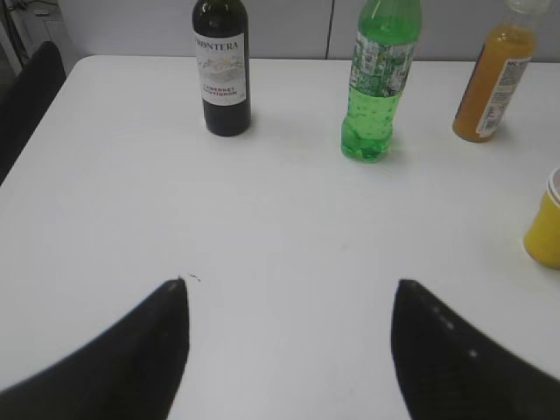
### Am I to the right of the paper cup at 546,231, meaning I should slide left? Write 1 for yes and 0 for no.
0

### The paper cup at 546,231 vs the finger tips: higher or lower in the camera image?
higher

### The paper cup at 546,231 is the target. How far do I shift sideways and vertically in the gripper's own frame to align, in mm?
240 mm to the right; 96 mm down

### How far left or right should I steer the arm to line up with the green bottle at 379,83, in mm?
95 mm to the right

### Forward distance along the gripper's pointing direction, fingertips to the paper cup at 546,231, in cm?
26.4 cm

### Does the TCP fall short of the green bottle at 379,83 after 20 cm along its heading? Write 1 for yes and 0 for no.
1

